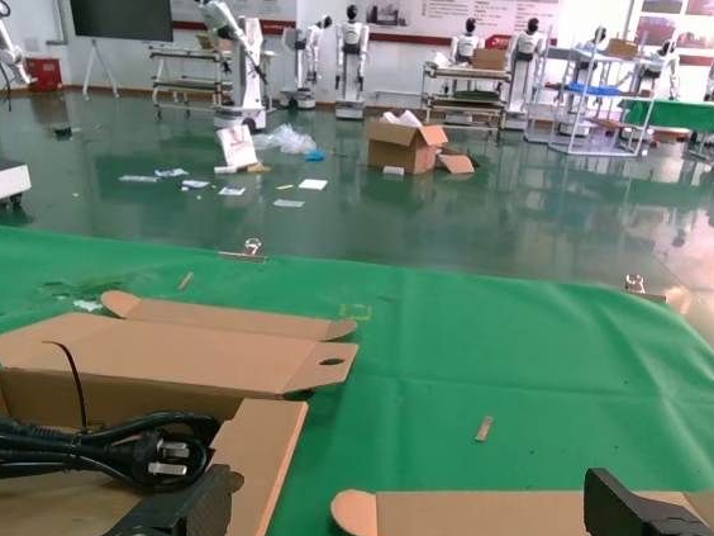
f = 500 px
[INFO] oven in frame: N.
[INFO] viewer distance to the surface at (355, 4): 5.68 metres.
[INFO] depth of the surface at (128, 6): 5.82 metres.
